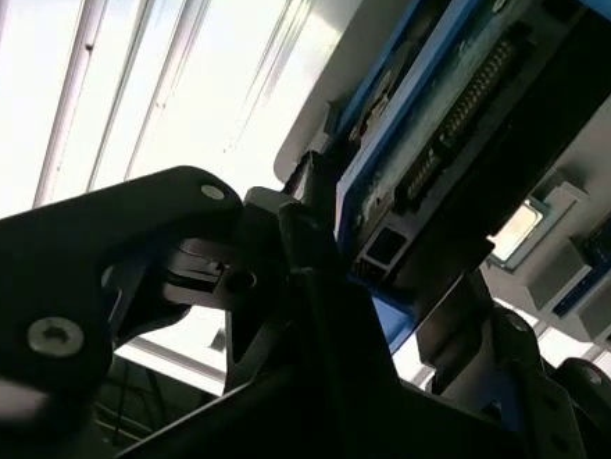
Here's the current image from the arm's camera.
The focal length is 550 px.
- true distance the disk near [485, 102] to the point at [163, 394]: 144.9 centimetres.
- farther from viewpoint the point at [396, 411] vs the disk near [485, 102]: The disk near [485, 102].
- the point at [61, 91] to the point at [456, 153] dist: 22.9 centimetres.
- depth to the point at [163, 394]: 142.1 centimetres.
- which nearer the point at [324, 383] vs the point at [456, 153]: The point at [324, 383].
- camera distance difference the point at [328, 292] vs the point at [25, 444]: 2.7 centimetres.
